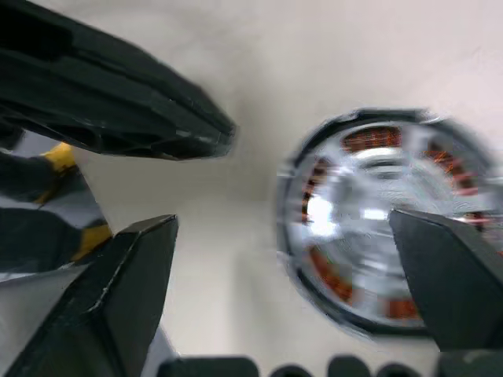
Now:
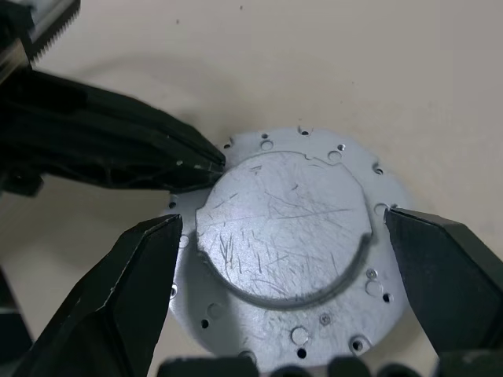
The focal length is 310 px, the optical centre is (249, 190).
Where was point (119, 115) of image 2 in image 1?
moved
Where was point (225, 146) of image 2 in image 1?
moved
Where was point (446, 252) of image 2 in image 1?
on the gripper
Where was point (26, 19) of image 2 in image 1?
moved
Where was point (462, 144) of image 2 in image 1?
out of view
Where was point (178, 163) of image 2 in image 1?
moved
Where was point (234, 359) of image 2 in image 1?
on the gripper
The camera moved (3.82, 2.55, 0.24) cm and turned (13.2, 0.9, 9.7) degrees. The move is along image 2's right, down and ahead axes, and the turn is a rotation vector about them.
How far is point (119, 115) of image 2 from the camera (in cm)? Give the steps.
Same point in image 1: it moved, so can't triangulate
Depth: about 10.3 cm
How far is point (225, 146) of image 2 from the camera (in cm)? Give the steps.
Same point in image 1: it moved, so can't triangulate
Depth: about 12.3 cm
